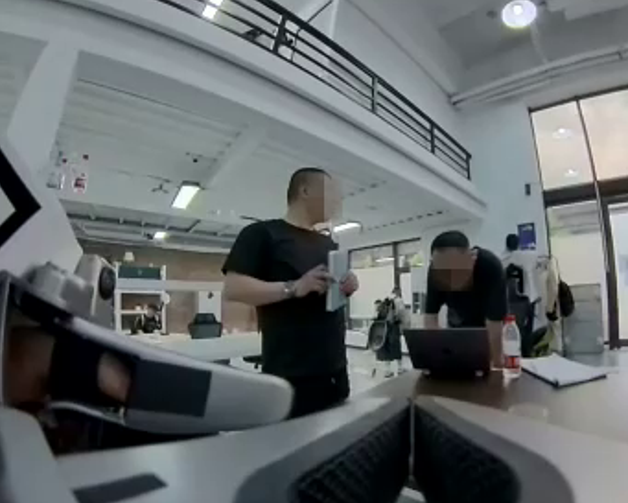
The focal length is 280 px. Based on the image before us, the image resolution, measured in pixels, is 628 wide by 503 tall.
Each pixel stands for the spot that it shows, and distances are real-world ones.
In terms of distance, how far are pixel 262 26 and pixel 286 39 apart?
1.189ft

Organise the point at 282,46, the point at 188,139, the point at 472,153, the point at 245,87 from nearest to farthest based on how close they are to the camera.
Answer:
the point at 245,87
the point at 282,46
the point at 188,139
the point at 472,153

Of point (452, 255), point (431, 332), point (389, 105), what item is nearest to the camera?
point (431, 332)

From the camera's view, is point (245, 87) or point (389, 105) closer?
point (245, 87)

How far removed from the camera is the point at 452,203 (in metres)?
3.323

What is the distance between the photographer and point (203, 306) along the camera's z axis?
17.471 feet

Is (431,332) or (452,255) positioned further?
(452,255)

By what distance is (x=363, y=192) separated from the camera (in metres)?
3.702

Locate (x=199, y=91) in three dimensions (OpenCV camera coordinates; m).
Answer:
(-0.760, -0.969, 1.668)

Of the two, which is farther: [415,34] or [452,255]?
[415,34]

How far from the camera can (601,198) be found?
2.567 m

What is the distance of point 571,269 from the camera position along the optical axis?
2885 millimetres

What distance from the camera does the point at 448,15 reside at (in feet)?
10.436

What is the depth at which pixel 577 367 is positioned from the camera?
25.55 inches

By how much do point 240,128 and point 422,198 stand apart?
87.91 inches

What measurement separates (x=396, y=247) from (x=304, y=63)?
10.958 feet

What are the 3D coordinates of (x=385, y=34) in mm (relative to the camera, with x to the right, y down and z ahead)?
(766, -3019, 3219)

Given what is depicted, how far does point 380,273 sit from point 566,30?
5.416 meters

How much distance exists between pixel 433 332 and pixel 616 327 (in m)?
4.028

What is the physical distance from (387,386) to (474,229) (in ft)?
12.805

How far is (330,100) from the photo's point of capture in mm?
2087

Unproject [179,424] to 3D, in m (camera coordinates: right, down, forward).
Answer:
(-0.058, 0.067, 0.104)

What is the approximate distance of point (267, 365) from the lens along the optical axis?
3.624ft
